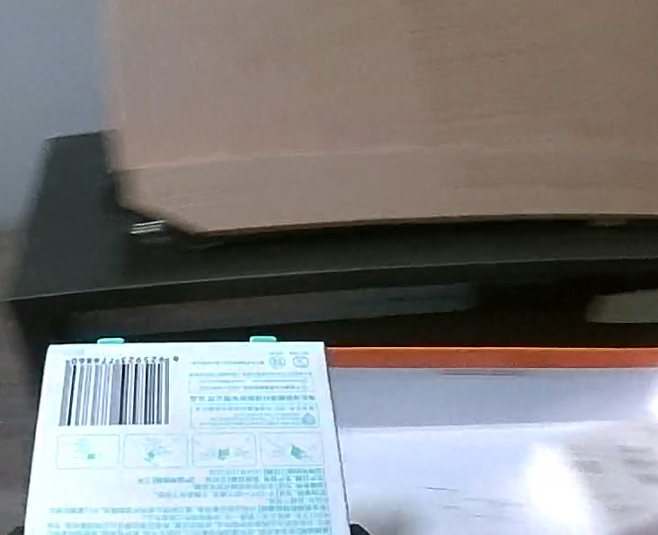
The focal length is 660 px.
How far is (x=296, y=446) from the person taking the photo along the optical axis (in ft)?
0.441

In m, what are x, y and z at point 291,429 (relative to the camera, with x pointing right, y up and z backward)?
(-0.007, -0.034, -0.137)

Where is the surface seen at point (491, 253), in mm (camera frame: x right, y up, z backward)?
(81, 9, -330)

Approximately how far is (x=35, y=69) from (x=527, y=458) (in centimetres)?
40.1

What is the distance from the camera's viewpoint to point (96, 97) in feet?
1.489

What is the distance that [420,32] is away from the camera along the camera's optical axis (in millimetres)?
351

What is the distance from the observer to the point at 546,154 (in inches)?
13.80

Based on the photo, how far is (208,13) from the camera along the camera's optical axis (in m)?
0.327

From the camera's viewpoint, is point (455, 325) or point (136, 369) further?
point (455, 325)

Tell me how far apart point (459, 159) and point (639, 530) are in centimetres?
19.5

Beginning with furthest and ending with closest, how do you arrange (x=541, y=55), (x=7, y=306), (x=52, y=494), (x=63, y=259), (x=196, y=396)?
(x=541, y=55)
(x=63, y=259)
(x=7, y=306)
(x=196, y=396)
(x=52, y=494)

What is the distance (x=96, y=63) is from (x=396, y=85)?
0.223m

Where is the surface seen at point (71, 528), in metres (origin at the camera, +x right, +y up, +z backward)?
(-0.048, -0.049, -0.112)

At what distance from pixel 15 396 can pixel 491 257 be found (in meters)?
0.260

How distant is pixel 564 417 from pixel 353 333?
13.1 cm

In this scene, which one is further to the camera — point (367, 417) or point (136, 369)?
point (367, 417)

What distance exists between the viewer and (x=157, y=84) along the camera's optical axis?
321 millimetres

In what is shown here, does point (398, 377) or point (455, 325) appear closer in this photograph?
point (398, 377)

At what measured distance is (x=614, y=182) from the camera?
1.178ft

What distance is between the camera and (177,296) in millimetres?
295

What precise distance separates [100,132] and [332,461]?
364 millimetres

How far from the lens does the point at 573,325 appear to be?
410 millimetres

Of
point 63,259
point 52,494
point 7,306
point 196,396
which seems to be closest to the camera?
point 52,494
